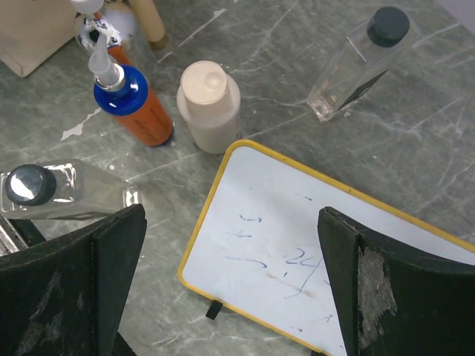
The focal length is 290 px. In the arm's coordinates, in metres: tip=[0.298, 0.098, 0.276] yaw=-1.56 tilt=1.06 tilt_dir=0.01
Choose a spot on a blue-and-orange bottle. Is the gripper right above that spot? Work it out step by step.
Blue-and-orange bottle: at (137, 111)
Where the gripper would land: (239, 218)
Offset right in the image ~ -0.110 m
Offset up in the image ~ 0.111 m
Image right, in the arm's axes = (cos(yaw), sin(yaw)) = (cos(-1.56), sin(-1.56)) = (0.011, -1.000)
Image up, in the arm's axes = (-sin(yaw), cos(yaw)) = (1.000, 0.011)
Move = offset right * image right + offset up * image up = -0.110 * (0.011, -1.000) + 0.111 * (1.000, 0.011) = (0.110, 0.111) m
New position = tip + move = (0.298, 0.098) + (0.110, 0.111) = (0.408, 0.209) m
Length of the move = sqrt(0.110**2 + 0.111**2) = 0.156 m
Lined up (within 0.02 m)? 0.156 >= 0.02, so no
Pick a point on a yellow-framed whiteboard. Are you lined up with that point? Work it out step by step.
Yellow-framed whiteboard: at (297, 230)
Where the gripper would land: (239, 218)
Offset right in the image ~ 0.062 m
Offset up in the image ~ -0.012 m
Image right, in the arm's axes = (cos(yaw), sin(yaw)) = (cos(-1.56), sin(-1.56)) = (0.011, -1.000)
Image up, in the arm's axes = (-sin(yaw), cos(yaw)) = (1.000, 0.011)
Move = offset right * image right + offset up * image up = 0.062 * (0.011, -1.000) + (-0.012) * (1.000, 0.011) = (-0.011, -0.062) m
New position = tip + move = (0.298, 0.098) + (-0.011, -0.062) = (0.287, 0.036) m
Length of the move = sqrt((-0.011)**2 + (-0.062)**2) = 0.063 m
Lined up (within 0.02 m)? 0.063 >= 0.02, so no
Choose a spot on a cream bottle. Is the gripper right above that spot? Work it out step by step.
Cream bottle: at (209, 104)
Where the gripper would land: (239, 218)
Offset right in the image ~ -0.030 m
Offset up in the image ~ 0.107 m
Image right, in the arm's axes = (cos(yaw), sin(yaw)) = (cos(-1.56), sin(-1.56)) = (0.011, -1.000)
Image up, in the arm's axes = (-sin(yaw), cos(yaw)) = (1.000, 0.011)
Move = offset right * image right + offset up * image up = -0.030 * (0.011, -1.000) + 0.107 * (1.000, 0.011) = (0.107, 0.031) m
New position = tip + move = (0.298, 0.098) + (0.107, 0.031) = (0.405, 0.129) m
Length of the move = sqrt(0.107**2 + 0.031**2) = 0.111 m
Lined up (within 0.02 m)? 0.111 >= 0.02, so no
